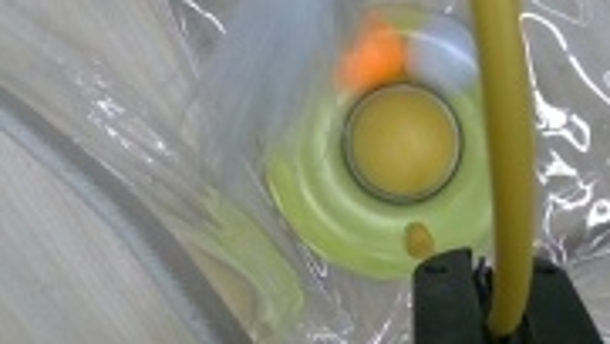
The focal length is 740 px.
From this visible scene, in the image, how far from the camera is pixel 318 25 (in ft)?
0.884

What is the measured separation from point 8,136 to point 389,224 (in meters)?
0.143

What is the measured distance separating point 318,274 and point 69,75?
0.115 m

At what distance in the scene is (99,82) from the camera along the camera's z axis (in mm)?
283

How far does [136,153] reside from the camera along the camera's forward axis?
0.286m

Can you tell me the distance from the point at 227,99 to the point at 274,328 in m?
0.091

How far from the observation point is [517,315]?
0.286ft

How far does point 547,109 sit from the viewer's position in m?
0.284

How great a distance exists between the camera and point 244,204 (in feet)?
0.941

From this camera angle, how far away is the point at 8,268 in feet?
0.955

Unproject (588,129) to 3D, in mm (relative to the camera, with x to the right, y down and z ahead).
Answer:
(114, -18, 285)

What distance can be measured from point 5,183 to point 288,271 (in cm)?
10.7

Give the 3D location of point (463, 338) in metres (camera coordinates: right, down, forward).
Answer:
(0.019, 0.020, 0.084)

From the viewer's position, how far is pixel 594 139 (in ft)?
0.938

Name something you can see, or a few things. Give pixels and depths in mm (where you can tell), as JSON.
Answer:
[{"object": "white feather", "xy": [281, 21], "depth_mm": 273}, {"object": "toy", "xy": [399, 166]}, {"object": "thin yellow stick", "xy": [500, 65]}]
